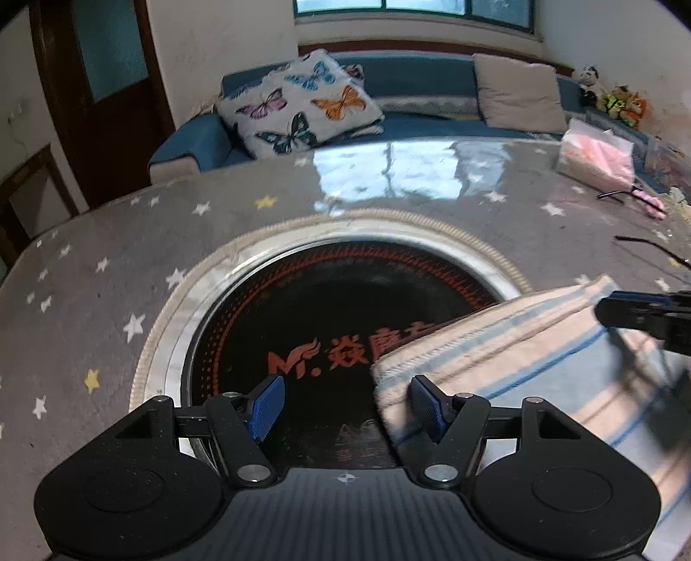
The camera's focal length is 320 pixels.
<question>camera to the black cooktop at (311, 311) distance pls
In inches, please. Format: JSON</question>
<answer>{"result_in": 9.2}</answer>
<question>How far does the spot at (547, 156) lie from the point of view of this shot? In inches, please. Format: JSON</question>
<answer>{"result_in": 16.1}</answer>
<question>Checking: how far is the spot at (592, 284) from my camera right now? In inches, please. Format: JSON</question>
<answer>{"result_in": 7.7}</answer>
<question>What distance is the spot at (162, 271) from the camera at? In inches, please. Format: JSON</question>
<answer>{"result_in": 10.9}</answer>
<question>Q: distance between the spot at (256, 62) and the black cooktop at (311, 311)? In inches, please. Format: JSON</question>
<answer>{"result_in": 71.5}</answer>
<question>From the camera, how far is the spot at (364, 174)? In inches, please. Format: JSON</question>
<answer>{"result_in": 14.3}</answer>
<question>For the log: distance between the spot at (162, 271) and the spot at (263, 118)? In inches, please. Format: JSON</question>
<answer>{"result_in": 45.9}</answer>
